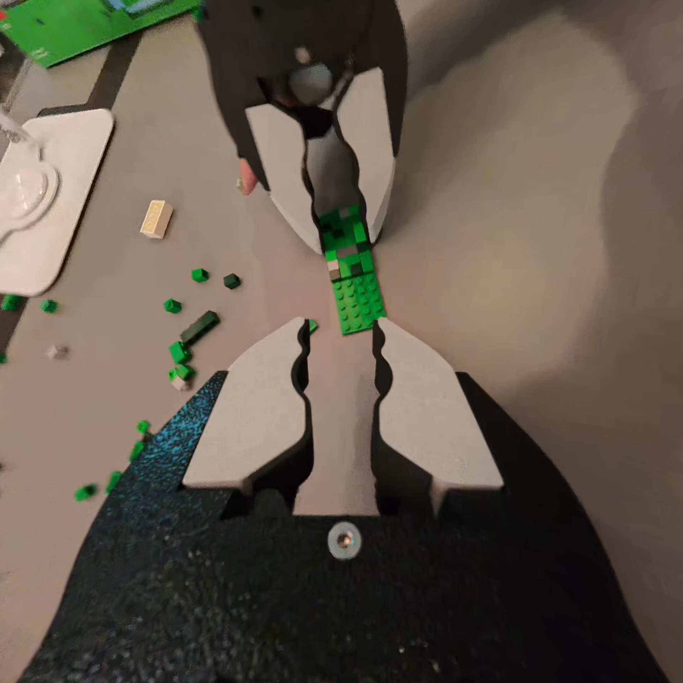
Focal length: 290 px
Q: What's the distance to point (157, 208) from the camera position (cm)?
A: About 26.1 cm
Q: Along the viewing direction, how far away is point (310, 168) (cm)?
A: About 24.3 cm
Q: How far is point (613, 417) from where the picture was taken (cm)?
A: About 15.7 cm
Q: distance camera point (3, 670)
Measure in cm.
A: About 20.6 cm
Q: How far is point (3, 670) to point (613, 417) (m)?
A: About 0.440 m
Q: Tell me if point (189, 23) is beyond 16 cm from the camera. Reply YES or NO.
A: YES
